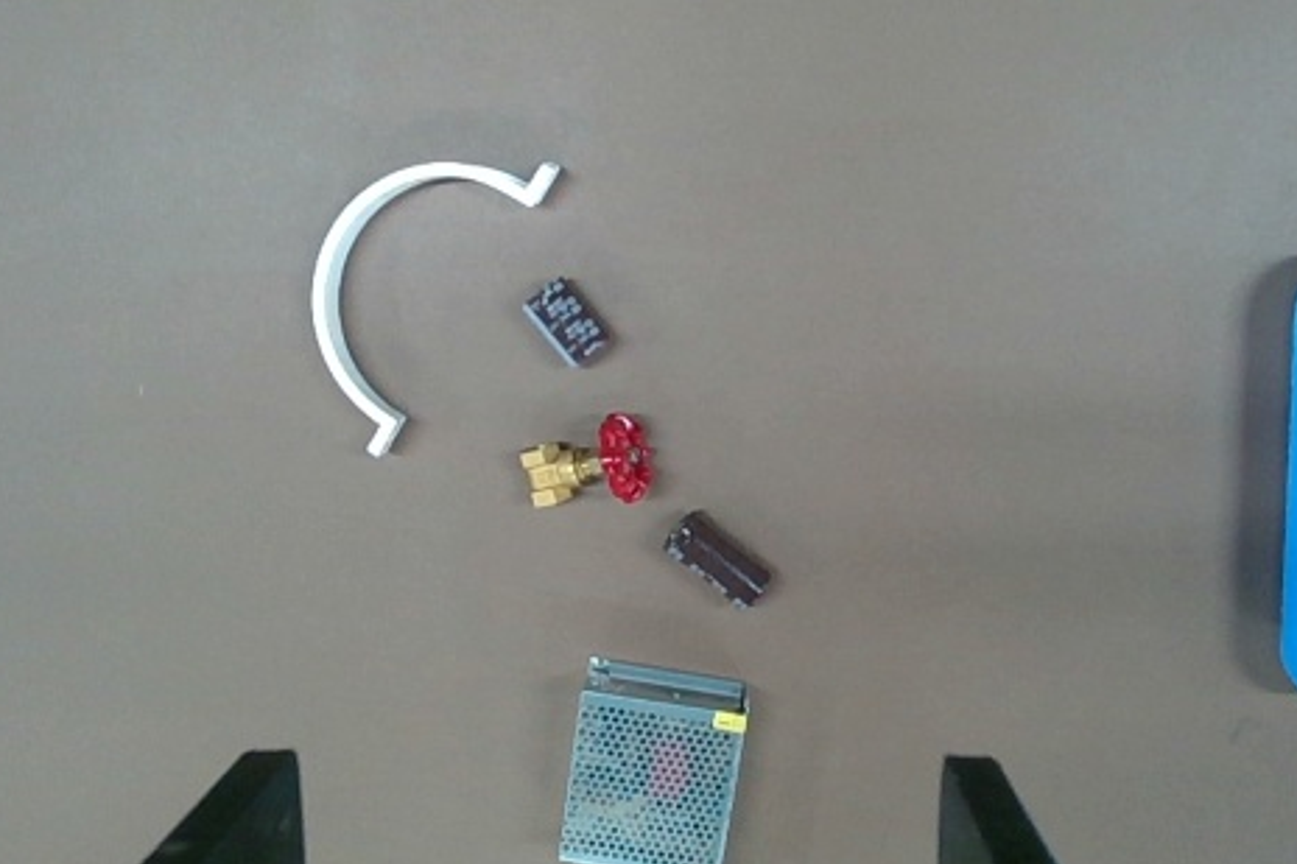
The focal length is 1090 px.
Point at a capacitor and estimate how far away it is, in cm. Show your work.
Pixel: (716, 555)
Edge pixels: (674, 524), (762, 598)
Size in the image = √((762 - 674)² + (598 - 524)²) = 115 px
True size ≈ 6.8 cm
Depth = focal length · true size / size in the image = 1090 · 6.8 / 115 = 64.5 cm
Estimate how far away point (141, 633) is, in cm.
68.0
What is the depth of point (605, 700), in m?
0.636
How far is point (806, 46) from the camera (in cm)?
62.2
